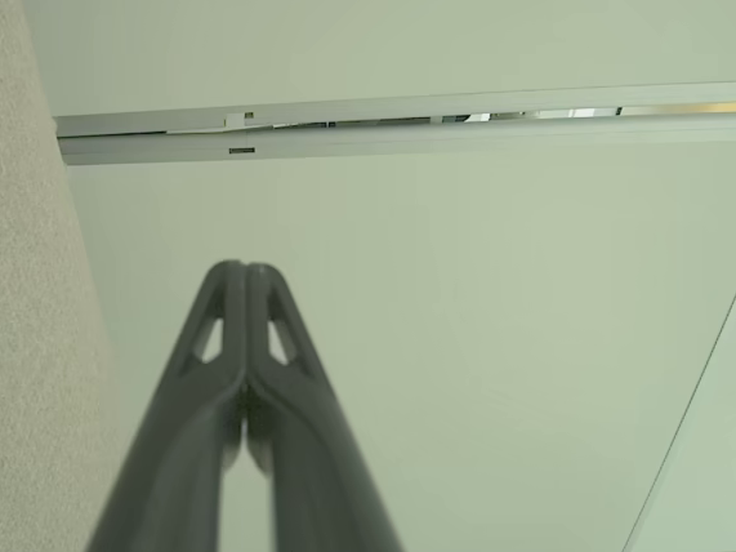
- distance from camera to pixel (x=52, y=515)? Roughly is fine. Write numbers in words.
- Thirty-seven centimetres
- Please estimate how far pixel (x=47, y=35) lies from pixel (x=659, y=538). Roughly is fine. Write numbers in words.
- One hundred forty-four centimetres
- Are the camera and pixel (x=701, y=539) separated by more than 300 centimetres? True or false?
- False
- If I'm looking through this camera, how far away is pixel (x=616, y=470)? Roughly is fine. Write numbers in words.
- One hundred twenty-six centimetres
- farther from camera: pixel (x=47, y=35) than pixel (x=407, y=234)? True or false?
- False
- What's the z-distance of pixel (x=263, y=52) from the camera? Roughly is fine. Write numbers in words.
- Seventy-five centimetres
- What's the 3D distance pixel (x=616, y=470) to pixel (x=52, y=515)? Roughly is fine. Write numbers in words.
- One hundred eleven centimetres
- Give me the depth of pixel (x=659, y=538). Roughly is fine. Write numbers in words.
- One hundred forty centimetres
